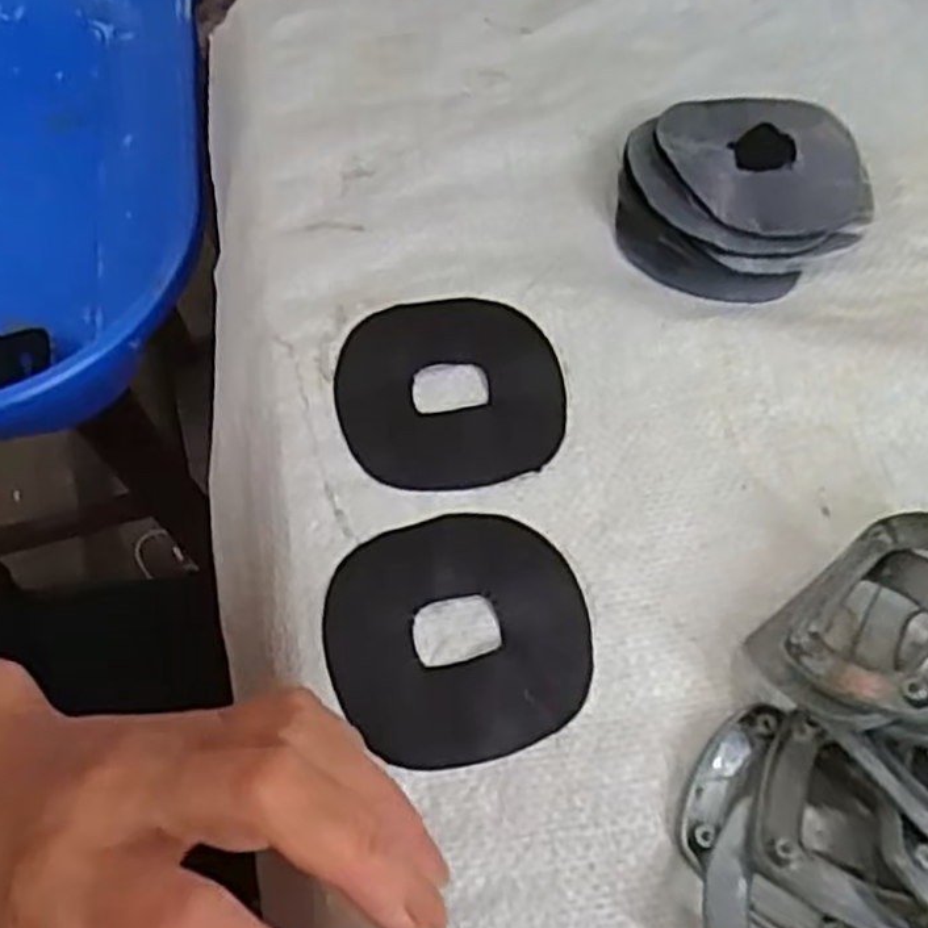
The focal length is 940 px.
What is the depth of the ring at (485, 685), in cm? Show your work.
Edge pixels: (322, 642), (592, 642)
Physical size ≈ 8.5 cm
Size in pixels = 592 - 322 = 270 px
Depth = focal length × physical size / size in pixels = 940 × 8.5 / 270 = 29.6 cm
